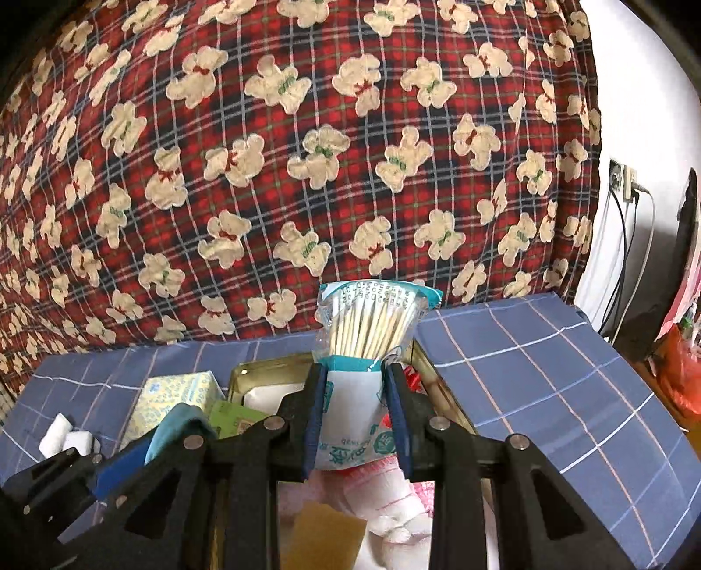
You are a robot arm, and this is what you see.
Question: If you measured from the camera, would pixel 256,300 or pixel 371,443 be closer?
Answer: pixel 371,443

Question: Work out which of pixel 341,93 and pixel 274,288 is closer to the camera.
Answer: pixel 341,93

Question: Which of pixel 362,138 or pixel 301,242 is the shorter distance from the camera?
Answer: pixel 362,138

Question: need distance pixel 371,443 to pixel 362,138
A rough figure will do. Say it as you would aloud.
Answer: thirty centimetres

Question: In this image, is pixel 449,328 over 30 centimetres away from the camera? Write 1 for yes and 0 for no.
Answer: 1

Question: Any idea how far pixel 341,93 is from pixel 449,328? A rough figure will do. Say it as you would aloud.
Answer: thirty-four centimetres

